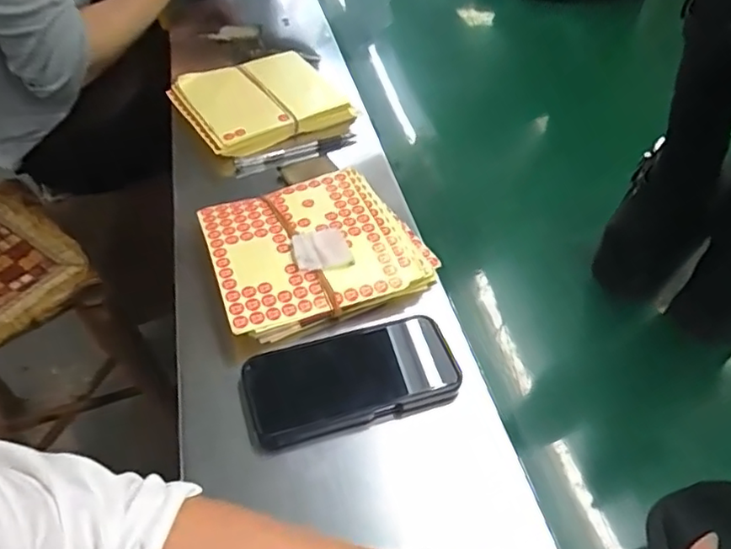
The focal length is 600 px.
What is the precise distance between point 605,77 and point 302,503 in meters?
1.232

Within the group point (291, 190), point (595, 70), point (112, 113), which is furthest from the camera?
point (595, 70)

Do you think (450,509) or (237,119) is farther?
(237,119)

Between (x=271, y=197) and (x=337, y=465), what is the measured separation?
29.0 centimetres

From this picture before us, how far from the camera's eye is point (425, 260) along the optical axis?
0.574 meters

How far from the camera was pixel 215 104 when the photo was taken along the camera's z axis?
28.23 inches

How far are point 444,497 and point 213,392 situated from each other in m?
0.357

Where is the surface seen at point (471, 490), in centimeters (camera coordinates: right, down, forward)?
(9.4, 19.3, 53.5)

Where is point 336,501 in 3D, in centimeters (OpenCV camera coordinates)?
(-2.1, 16.5, 43.5)

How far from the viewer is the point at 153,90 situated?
91.3 centimetres

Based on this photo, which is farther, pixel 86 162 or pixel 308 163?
pixel 86 162

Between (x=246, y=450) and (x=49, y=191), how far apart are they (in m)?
0.602

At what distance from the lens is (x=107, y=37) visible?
840mm

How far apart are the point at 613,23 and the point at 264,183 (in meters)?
0.891

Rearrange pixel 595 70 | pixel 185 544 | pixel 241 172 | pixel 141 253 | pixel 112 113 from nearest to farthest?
pixel 185 544 < pixel 241 172 < pixel 112 113 < pixel 141 253 < pixel 595 70

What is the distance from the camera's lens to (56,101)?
2.660ft

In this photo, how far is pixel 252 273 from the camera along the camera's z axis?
0.534 meters

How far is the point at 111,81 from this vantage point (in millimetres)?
891

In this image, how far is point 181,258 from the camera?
74.2 cm

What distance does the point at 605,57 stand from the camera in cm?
129.5

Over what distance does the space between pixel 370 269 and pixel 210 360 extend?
312 mm

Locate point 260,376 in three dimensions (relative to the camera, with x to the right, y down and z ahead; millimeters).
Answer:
(-85, 83, 484)
